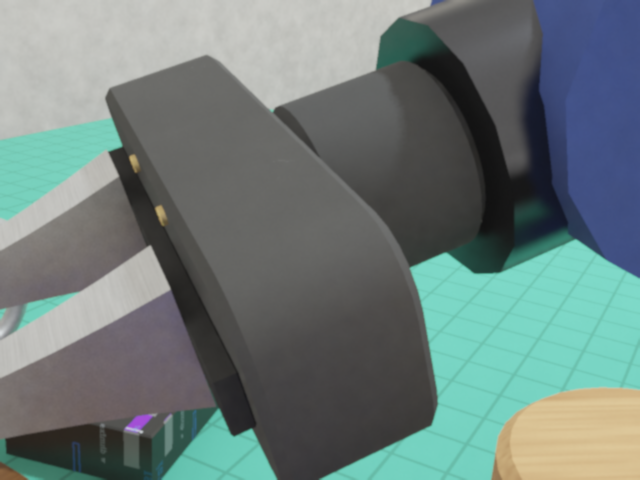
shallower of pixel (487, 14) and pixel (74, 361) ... Pixel (74, 361).
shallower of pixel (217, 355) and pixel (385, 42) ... Pixel (217, 355).
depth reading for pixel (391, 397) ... 6.6 in.
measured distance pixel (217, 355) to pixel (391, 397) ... 1.5 in.
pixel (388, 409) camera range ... 6.7 in.
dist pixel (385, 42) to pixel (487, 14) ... 1.5 in.
